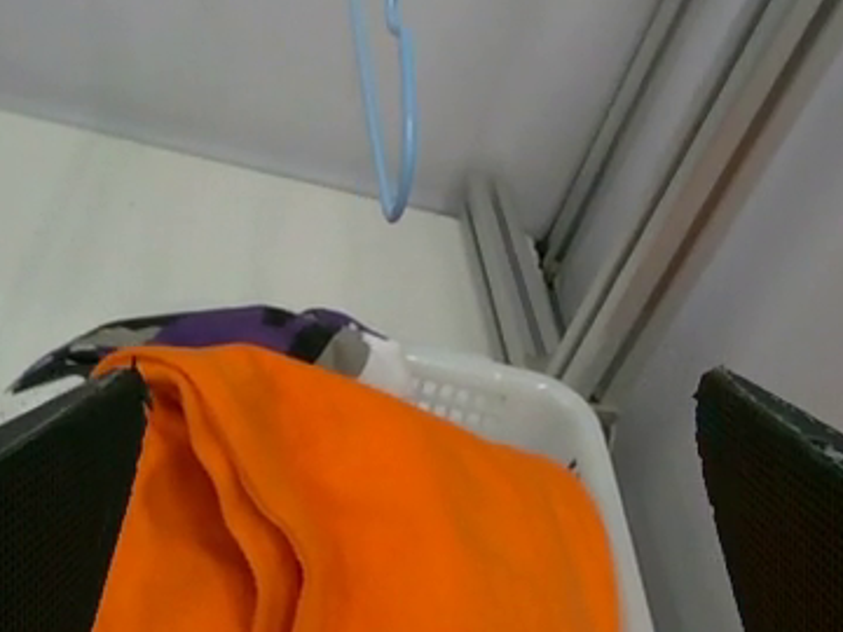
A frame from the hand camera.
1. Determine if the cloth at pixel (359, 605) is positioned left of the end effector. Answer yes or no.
yes
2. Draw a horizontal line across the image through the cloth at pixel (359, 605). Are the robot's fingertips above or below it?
In the image, the robot's fingertips are above the cloth at pixel (359, 605).
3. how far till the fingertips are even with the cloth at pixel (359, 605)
It's 0.9 inches.
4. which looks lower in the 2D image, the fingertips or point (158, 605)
In the 2D image, point (158, 605) appears lower than the fingertips.
